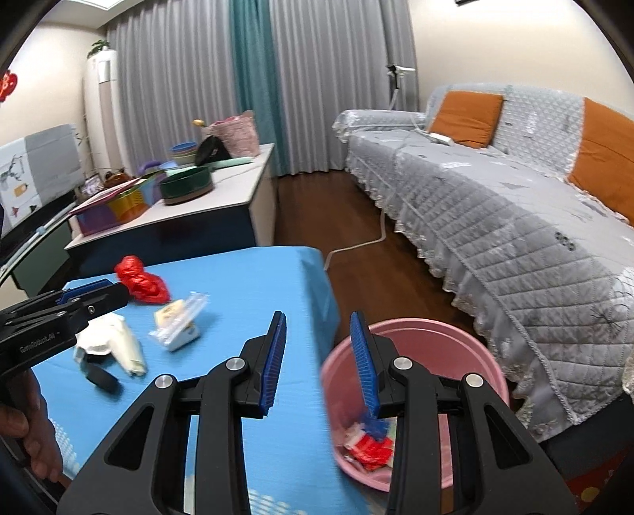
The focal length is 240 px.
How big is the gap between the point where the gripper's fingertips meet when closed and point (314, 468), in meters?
0.151

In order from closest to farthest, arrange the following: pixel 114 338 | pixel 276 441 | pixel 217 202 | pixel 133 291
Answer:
pixel 276 441, pixel 114 338, pixel 133 291, pixel 217 202

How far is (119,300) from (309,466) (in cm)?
20.9

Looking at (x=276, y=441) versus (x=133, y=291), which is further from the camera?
(x=133, y=291)

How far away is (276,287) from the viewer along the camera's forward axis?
37.7cm

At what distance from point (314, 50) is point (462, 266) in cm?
217.1

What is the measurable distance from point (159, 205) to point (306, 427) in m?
0.597

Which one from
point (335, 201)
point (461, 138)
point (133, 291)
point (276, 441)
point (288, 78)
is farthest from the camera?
point (288, 78)

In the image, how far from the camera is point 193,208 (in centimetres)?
45.1

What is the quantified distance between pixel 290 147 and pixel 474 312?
202.3 centimetres

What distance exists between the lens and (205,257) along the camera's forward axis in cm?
47.3

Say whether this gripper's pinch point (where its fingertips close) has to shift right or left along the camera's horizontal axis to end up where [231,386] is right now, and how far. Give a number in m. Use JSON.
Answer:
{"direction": "left", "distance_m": 0.029}

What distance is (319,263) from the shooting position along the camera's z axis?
0.549 meters

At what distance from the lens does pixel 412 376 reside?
70mm

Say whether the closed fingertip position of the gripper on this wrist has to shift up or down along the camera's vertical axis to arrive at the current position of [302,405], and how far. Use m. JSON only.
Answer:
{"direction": "down", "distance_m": 0.111}

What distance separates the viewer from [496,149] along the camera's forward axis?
90.3 cm

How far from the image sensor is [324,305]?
51.4cm

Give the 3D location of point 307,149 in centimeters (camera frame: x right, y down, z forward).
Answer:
(-8.6, -103.0, 211.8)

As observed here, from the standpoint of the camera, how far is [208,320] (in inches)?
12.73

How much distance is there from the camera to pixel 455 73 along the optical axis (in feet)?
3.937

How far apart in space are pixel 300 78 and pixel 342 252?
5.731 ft

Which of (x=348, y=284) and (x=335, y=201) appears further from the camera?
(x=335, y=201)

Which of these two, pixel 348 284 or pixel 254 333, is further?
pixel 348 284

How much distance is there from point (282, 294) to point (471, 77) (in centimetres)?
184.7

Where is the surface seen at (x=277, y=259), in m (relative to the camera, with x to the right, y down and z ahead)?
(-0.071, -0.001, 0.443)

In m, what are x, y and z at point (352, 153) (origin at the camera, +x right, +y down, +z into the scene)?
(0.245, -0.723, 1.539)

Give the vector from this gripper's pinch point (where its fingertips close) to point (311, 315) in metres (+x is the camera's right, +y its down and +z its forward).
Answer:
(-0.009, 0.039, 0.196)
